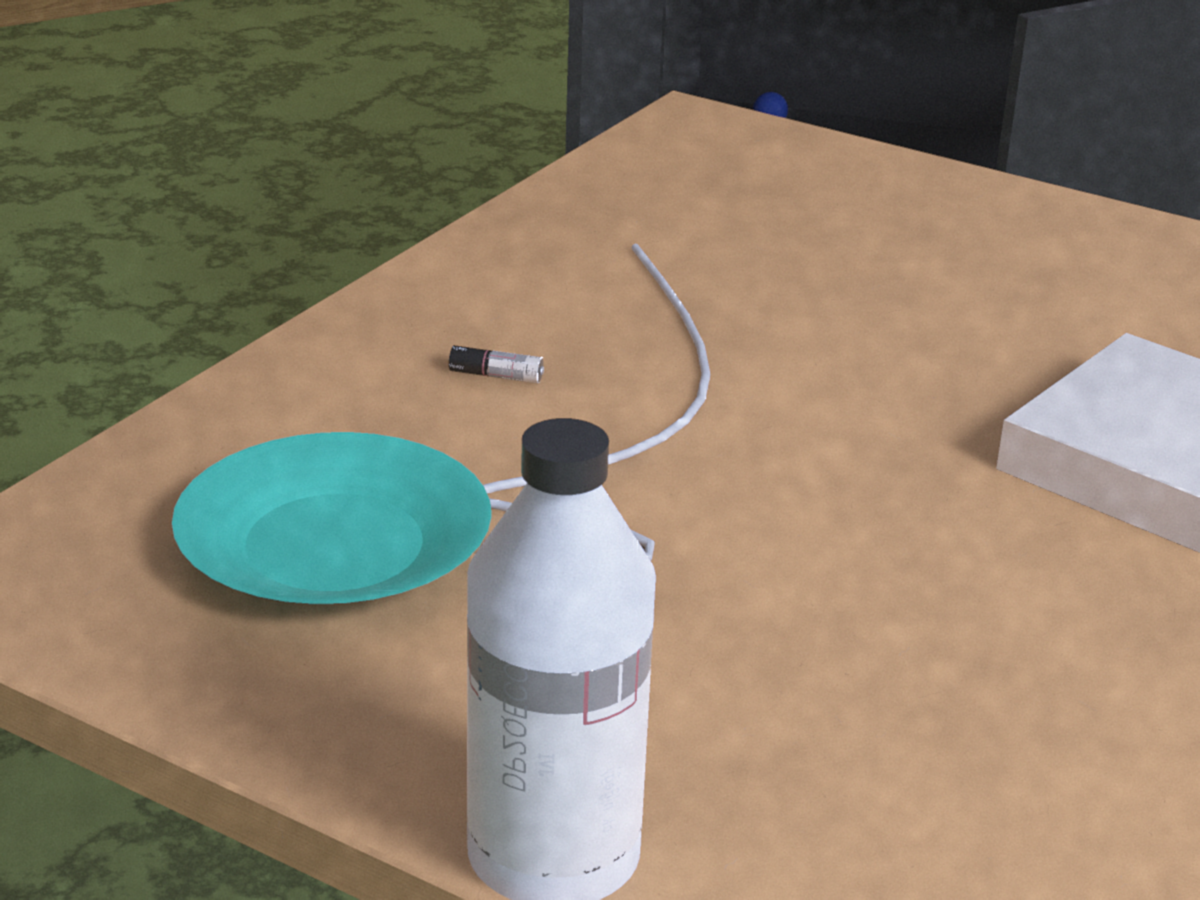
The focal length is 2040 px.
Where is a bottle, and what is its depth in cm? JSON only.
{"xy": [558, 679], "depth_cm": 70.7}
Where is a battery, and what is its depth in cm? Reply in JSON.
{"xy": [496, 364], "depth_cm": 110.1}
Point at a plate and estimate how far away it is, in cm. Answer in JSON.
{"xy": [331, 517], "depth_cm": 97.8}
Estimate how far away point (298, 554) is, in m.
0.95
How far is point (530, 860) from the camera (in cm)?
75.1
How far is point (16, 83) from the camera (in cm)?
402.3
